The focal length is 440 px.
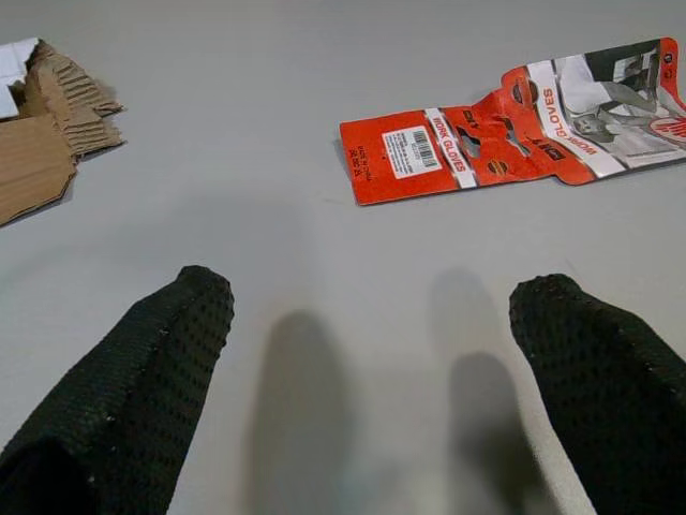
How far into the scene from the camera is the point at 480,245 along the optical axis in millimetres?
141

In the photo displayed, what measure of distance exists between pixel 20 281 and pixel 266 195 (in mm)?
90

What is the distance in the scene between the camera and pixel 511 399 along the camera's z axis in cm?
10.4

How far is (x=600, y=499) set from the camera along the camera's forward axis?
0.072 m

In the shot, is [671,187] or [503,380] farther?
[671,187]

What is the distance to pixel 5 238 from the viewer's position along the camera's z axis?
0.536 ft

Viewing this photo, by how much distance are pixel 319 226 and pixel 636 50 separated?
0.171 m

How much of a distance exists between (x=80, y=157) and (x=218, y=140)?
0.214 ft

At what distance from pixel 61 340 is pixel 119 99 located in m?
0.167

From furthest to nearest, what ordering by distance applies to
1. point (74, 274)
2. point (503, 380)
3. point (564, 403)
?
point (74, 274), point (503, 380), point (564, 403)

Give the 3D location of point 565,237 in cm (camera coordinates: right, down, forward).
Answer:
(7.4, -0.3, 14.1)

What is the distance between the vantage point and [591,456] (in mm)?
74

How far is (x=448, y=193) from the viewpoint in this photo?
6.37 inches

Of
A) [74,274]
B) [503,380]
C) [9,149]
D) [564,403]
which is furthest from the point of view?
[9,149]

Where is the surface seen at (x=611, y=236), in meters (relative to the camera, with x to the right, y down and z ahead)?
(0.088, -0.004, 0.140)

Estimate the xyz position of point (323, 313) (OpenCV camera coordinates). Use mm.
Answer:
(-6, 19, 126)

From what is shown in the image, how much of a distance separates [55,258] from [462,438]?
5.82 inches

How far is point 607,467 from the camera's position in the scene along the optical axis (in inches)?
2.73

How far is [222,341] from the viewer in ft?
0.305

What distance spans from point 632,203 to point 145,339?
159 millimetres

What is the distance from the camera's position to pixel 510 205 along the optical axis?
0.155 metres

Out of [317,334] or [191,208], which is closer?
[317,334]

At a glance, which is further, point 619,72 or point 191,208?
point 619,72
